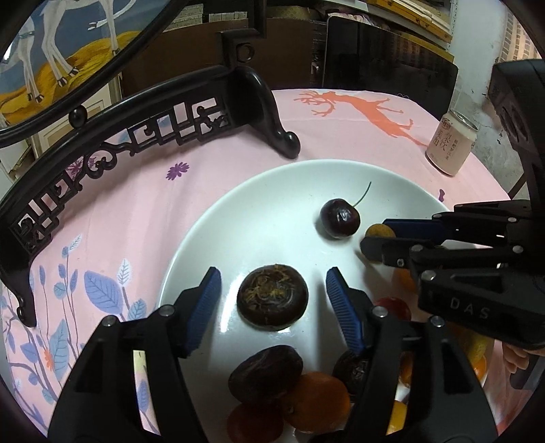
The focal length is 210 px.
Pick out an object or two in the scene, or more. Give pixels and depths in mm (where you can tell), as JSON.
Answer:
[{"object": "drink can", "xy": [449, 143]}, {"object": "brown date-like fruit", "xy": [266, 371], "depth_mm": 72}, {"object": "carved black stand", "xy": [163, 119], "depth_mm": 176}, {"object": "white plate", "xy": [211, 245], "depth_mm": 127}, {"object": "dark round fruit", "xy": [272, 297], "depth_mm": 106}]

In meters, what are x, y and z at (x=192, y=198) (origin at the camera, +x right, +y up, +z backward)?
(-0.073, 0.016, -0.181)

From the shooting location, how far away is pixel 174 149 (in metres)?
0.221

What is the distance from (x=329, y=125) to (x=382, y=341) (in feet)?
0.899

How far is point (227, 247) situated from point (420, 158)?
29.0 cm

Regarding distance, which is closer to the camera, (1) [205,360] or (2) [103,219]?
(1) [205,360]

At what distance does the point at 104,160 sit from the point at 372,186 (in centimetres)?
25.5

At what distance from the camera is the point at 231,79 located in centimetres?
18.5

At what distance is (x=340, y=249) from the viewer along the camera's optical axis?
152 millimetres

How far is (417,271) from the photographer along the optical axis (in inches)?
3.25

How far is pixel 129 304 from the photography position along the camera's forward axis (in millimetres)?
121

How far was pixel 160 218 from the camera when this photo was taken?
16.8 cm

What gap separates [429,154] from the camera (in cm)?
24.3

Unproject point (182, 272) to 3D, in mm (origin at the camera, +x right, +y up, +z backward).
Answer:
(-52, -32, -110)

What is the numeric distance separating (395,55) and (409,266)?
73.90 inches

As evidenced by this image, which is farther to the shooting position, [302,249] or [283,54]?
[283,54]

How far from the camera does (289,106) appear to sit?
11.49 inches

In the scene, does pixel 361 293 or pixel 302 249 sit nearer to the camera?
pixel 361 293
